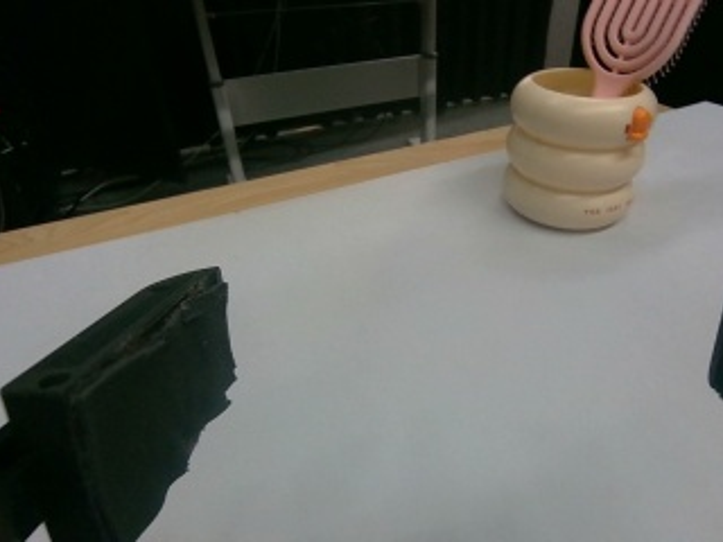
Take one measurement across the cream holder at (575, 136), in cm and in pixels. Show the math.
Physical span ≈ 9.7 cm
Edges: (509, 133), (641, 166)
Span in the image = √((641 - 509)² + (166 - 133)²) = 136 px
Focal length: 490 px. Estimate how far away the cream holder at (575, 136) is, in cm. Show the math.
Distance from the camera = focal length · physical span / span in the image = 490 · 9.7 / 136 = 34.9 cm
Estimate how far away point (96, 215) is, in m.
0.430
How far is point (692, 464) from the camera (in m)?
0.216
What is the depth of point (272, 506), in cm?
19.9
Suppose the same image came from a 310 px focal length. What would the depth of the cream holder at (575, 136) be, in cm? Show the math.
Distance from the camera = focal length · physical span / span in the image = 310 · 9.7 / 136 = 22.1 cm
